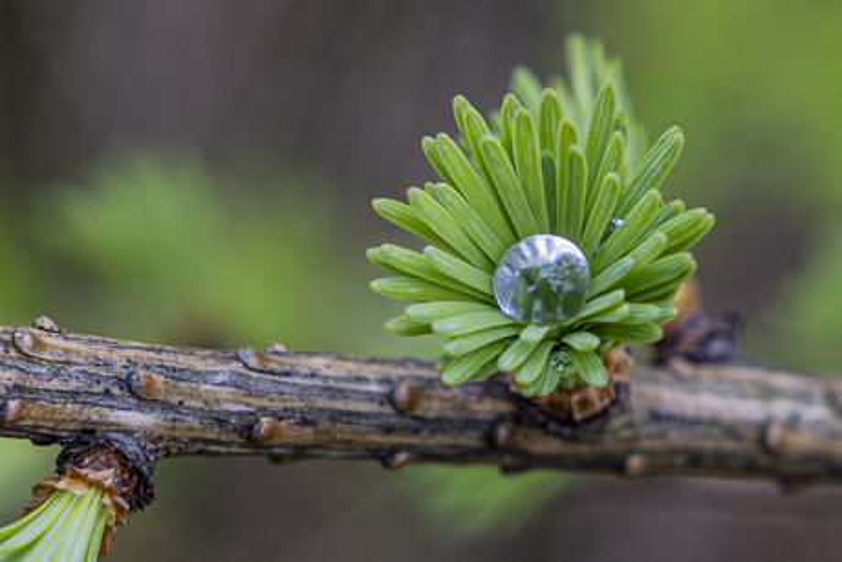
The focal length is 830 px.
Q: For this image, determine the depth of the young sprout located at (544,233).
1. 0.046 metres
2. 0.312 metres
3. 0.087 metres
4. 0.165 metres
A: 1
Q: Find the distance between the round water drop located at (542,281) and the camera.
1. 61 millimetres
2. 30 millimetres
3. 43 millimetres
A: 3
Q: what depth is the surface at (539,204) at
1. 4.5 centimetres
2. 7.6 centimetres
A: 1
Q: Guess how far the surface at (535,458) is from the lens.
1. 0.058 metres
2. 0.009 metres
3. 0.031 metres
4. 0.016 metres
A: 1
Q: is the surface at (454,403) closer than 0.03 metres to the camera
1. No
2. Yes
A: 1
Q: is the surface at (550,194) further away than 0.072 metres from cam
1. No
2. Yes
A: 1
